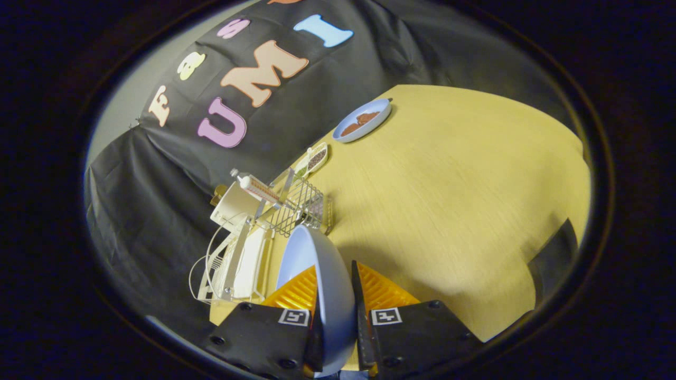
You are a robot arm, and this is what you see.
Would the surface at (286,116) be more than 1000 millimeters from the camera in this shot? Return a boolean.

false

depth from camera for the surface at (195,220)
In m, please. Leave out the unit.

0.730

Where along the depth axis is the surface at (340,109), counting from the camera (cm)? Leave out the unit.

71.6

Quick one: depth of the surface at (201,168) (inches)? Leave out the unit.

32.0

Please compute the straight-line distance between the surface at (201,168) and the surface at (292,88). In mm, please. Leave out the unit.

778

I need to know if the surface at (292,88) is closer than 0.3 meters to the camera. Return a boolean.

false

